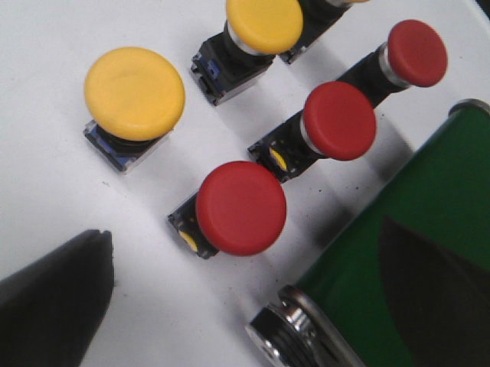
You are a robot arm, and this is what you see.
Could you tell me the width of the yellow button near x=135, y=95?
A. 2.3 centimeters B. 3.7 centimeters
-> B.
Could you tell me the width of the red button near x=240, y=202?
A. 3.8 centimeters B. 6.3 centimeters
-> A.
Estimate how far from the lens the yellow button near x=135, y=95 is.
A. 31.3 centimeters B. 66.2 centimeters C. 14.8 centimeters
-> C.
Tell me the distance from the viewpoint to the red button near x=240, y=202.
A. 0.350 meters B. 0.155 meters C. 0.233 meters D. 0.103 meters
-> B.
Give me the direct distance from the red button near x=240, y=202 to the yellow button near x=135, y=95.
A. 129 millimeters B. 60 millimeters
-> B.
